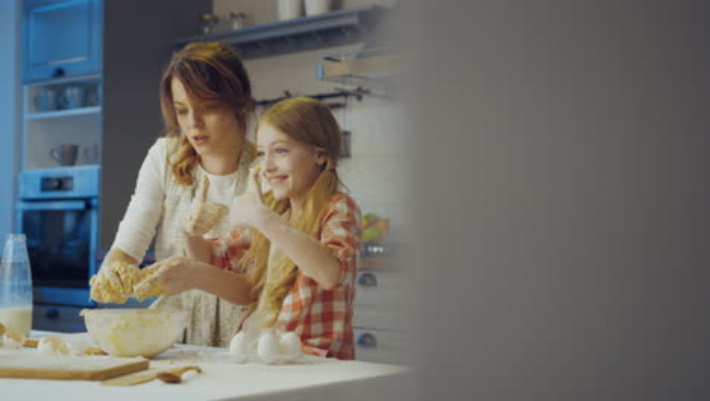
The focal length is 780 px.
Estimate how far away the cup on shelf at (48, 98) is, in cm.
397.9
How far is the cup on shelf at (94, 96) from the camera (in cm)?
390.8
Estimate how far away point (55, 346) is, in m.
1.26
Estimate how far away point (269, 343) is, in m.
1.19
